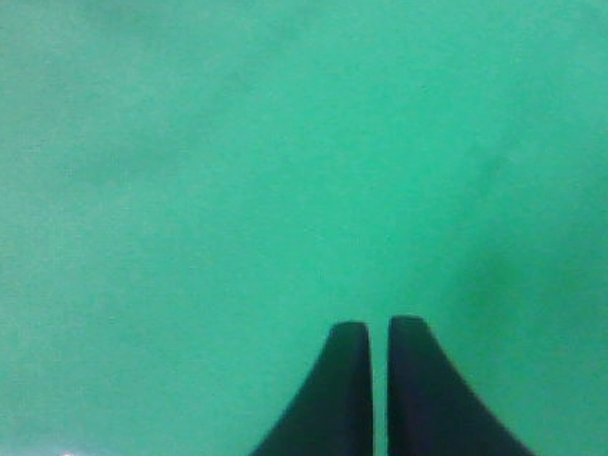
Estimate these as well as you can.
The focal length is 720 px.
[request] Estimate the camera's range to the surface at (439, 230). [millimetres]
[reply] 225 mm.
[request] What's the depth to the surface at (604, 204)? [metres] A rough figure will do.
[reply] 0.22 m.
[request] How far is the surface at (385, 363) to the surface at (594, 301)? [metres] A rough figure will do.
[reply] 0.15 m.
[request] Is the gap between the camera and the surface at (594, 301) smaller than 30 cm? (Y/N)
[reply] Y.
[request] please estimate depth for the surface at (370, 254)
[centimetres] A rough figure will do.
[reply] 23 cm.
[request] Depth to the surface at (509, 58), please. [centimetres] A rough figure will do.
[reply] 22 cm.
